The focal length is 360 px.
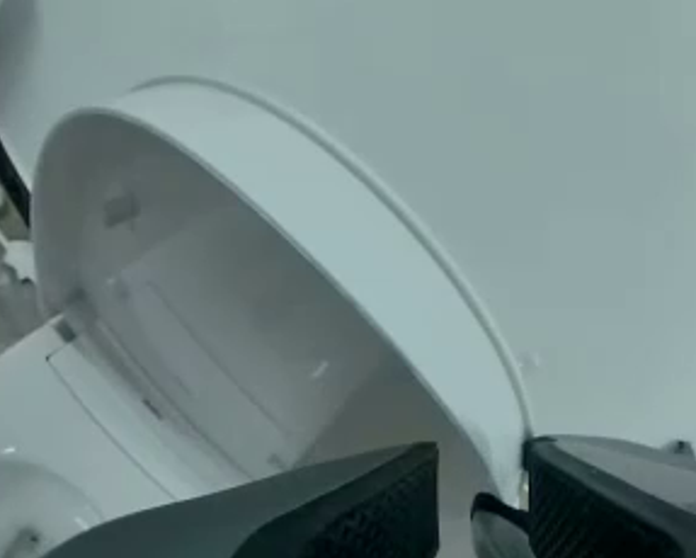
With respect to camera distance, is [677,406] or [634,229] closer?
[634,229]

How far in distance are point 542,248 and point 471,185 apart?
0.191 metres

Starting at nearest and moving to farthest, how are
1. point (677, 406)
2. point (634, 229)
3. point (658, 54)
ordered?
point (658, 54)
point (634, 229)
point (677, 406)

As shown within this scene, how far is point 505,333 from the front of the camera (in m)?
0.732

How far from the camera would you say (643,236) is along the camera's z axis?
0.574 m

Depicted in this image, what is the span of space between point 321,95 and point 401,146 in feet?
0.551

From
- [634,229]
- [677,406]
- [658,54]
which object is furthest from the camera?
[677,406]

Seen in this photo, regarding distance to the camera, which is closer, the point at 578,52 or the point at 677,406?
the point at 578,52

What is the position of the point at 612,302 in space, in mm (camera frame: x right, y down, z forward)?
(555, 55, 646)

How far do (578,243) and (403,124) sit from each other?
0.408m

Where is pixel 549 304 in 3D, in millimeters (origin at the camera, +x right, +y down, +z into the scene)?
(411, 57, 682)

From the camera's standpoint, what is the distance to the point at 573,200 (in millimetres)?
588

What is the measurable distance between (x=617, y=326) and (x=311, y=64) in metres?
0.826

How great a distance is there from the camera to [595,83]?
495 millimetres

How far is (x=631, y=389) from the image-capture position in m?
0.722

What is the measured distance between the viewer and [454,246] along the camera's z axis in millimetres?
679

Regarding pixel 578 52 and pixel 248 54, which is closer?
pixel 578 52

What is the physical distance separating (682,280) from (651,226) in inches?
6.77

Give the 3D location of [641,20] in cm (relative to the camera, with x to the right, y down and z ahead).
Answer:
(47.8, -47.5, 42.2)

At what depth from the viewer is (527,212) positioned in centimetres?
61.9

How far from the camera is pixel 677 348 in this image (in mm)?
648

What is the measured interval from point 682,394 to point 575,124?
0.802 metres

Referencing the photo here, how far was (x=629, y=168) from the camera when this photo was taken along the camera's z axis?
1.752 feet
